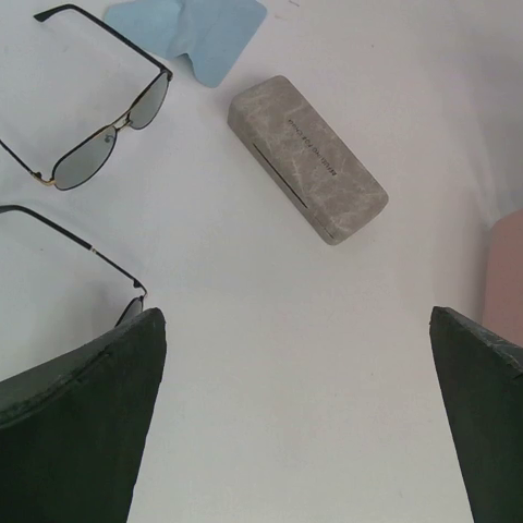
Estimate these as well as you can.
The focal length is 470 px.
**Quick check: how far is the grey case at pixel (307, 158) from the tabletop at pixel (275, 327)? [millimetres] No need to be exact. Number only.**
149

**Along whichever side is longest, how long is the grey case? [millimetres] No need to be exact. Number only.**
162

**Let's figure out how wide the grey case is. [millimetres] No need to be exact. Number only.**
72

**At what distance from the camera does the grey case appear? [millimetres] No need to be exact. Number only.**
413

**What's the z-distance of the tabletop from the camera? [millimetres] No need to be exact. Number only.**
386

